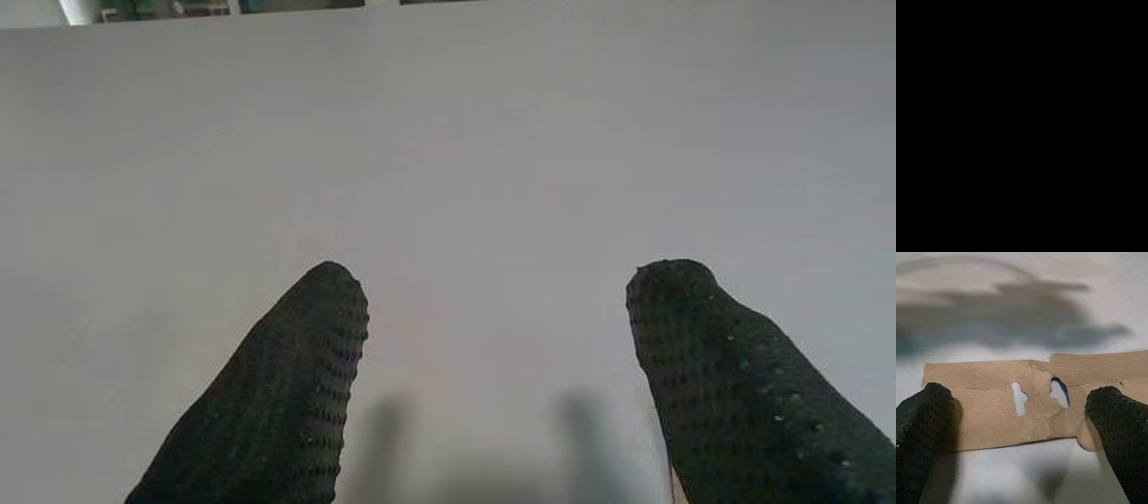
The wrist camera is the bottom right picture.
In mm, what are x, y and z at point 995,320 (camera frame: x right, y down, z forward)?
(-19, -40, 148)

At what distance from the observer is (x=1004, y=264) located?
199 millimetres

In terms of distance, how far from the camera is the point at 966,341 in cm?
13.2

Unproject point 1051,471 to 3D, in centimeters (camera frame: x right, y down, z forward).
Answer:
(1.3, 4.0, 9.2)

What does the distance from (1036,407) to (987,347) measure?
50mm

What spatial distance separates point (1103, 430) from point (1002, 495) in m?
0.048

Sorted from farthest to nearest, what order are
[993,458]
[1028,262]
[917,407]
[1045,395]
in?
[1028,262] → [1045,395] → [993,458] → [917,407]

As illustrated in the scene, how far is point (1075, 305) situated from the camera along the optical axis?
17.8 cm

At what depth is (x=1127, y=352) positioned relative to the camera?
14.9 centimetres

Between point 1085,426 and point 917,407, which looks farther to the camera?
point 1085,426

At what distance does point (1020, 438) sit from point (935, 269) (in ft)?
0.555

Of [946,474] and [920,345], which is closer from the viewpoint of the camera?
[946,474]

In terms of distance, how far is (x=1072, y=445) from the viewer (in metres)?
0.100

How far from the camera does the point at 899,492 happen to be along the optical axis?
0.184ft

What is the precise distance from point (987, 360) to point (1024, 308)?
6.3 cm

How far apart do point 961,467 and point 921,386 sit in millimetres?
47

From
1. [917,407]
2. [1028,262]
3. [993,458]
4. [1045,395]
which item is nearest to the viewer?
[917,407]

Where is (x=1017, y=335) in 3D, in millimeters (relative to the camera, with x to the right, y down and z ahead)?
(-3, -28, 141)

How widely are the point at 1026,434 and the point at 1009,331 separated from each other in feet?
0.239

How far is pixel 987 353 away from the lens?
0.127 metres

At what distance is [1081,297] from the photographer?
18.7 centimetres

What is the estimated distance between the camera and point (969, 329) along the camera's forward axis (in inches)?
5.47

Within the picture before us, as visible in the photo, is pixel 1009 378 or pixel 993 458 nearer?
pixel 993 458
